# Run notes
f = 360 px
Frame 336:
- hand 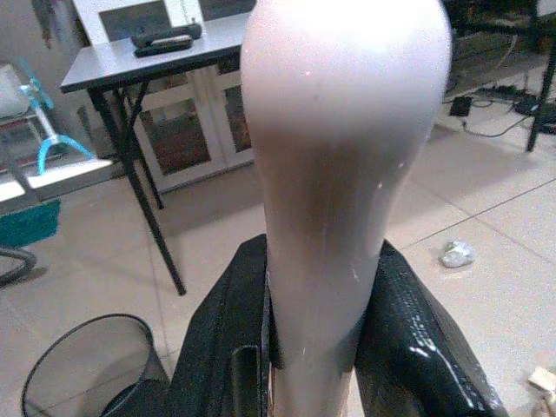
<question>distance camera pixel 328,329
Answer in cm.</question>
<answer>6.5</answer>
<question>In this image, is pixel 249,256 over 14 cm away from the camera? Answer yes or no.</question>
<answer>no</answer>
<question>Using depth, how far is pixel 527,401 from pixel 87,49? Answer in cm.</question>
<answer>149.7</answer>
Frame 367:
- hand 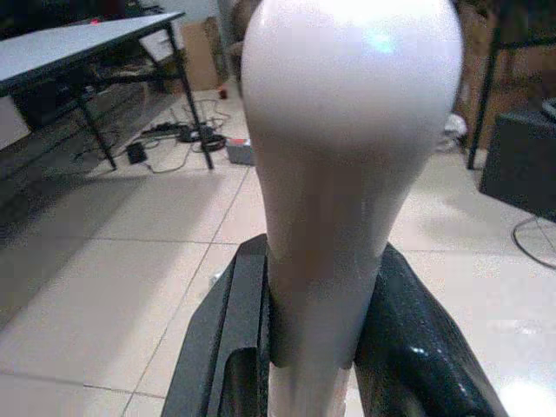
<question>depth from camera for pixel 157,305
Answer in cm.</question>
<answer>101.2</answer>
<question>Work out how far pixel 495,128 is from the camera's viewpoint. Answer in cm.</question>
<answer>108.3</answer>
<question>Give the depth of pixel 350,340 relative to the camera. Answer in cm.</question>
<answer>7.1</answer>
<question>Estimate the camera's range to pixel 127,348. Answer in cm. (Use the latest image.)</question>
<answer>91.3</answer>
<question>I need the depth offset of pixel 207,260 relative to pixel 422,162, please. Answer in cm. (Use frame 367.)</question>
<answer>107.3</answer>
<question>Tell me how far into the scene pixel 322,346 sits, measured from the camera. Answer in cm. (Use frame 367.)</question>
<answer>7.1</answer>
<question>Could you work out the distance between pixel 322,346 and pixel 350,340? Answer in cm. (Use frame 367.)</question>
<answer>0.6</answer>
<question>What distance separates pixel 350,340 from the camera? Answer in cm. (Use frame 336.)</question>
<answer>7.0</answer>
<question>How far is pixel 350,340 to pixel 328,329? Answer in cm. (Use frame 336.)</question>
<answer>0.7</answer>
